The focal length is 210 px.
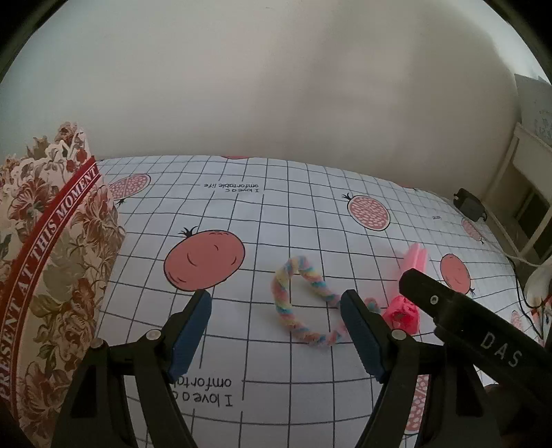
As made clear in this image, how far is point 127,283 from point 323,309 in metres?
0.16

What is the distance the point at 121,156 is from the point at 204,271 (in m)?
0.39

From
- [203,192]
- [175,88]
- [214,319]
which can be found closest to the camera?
[214,319]

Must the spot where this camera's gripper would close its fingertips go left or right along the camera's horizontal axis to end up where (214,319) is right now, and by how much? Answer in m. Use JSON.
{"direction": "left", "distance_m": 0.042}

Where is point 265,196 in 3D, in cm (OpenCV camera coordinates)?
(-1.0, -4.7, 24.1)

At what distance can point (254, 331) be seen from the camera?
0.13 meters

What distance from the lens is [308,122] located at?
12.46 inches

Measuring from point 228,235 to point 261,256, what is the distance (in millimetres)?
39

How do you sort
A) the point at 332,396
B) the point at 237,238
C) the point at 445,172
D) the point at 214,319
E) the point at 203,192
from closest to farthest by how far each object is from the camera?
the point at 332,396, the point at 214,319, the point at 237,238, the point at 203,192, the point at 445,172

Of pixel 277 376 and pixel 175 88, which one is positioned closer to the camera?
pixel 277 376

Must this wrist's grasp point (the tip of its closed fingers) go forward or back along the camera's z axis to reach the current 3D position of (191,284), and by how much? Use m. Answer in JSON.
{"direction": "forward", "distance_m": 0.022}

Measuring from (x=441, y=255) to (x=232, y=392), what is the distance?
0.896 ft

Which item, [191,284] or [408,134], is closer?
[191,284]

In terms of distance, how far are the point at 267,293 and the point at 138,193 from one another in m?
0.20

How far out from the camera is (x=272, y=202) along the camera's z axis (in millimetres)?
235

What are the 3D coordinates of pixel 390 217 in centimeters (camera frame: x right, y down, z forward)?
(15.1, -2.5, 24.7)

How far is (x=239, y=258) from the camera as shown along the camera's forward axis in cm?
17.6

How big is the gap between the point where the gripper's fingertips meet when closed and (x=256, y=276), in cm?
3.9

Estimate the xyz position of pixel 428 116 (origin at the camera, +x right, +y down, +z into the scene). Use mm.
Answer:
(295, -230, 276)

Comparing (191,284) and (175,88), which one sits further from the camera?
(175,88)

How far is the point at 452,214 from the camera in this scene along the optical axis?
29.1 cm

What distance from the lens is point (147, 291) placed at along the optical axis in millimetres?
141

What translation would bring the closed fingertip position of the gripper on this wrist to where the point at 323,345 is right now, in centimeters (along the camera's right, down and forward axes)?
(3.5, 4.1, 0.1)

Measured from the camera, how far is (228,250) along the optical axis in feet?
0.59

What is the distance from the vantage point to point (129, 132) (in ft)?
1.02

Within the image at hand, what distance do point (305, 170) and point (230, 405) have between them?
291 millimetres

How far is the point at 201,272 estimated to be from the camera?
6.37 inches
